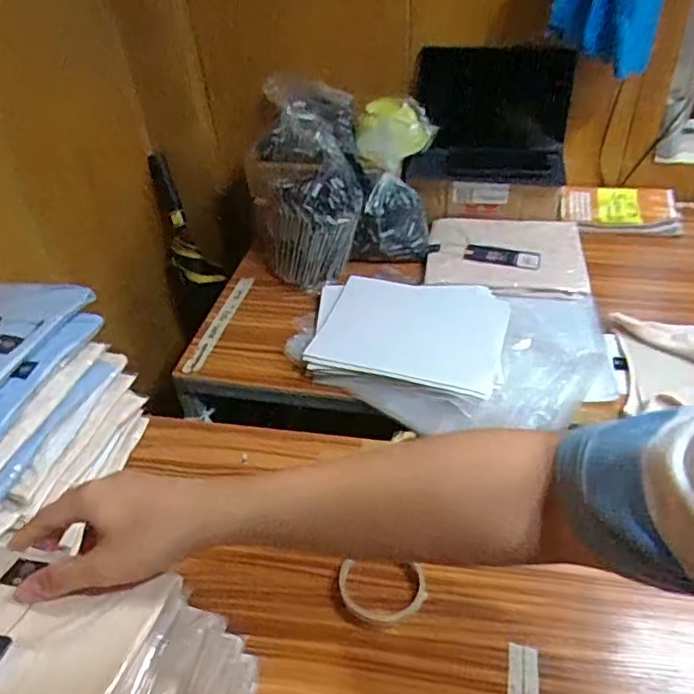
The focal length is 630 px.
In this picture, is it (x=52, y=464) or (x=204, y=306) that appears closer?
(x=52, y=464)

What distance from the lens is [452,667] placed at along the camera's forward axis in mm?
576

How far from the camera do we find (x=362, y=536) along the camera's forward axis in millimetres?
428

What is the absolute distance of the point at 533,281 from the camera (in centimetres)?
99.9

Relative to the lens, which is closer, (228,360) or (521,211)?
(228,360)

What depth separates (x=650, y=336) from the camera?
89.5cm

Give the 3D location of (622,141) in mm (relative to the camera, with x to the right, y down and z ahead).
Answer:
(544, -405, 1242)

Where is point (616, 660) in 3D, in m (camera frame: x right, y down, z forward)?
(0.246, 0.286, 0.575)

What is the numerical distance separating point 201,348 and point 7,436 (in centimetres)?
37.1

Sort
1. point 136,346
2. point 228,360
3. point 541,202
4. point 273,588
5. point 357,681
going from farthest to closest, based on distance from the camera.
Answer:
point 136,346 > point 541,202 > point 228,360 > point 273,588 > point 357,681

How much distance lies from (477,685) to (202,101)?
99.8 cm

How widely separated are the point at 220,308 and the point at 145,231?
29.8cm

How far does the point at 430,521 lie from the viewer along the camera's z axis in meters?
0.422

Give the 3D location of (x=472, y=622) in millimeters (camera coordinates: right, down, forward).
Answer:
(121, 265, 605)

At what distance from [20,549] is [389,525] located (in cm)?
28.0

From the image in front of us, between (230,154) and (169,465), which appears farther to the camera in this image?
(230,154)

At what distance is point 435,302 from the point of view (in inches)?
39.28

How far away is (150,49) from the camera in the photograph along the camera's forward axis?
3.692 ft

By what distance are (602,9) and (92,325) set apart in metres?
0.784

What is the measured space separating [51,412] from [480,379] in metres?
0.628

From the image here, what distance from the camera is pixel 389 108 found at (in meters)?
1.092

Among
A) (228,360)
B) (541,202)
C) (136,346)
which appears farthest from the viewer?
(136,346)

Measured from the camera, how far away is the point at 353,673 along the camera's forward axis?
57.6 cm
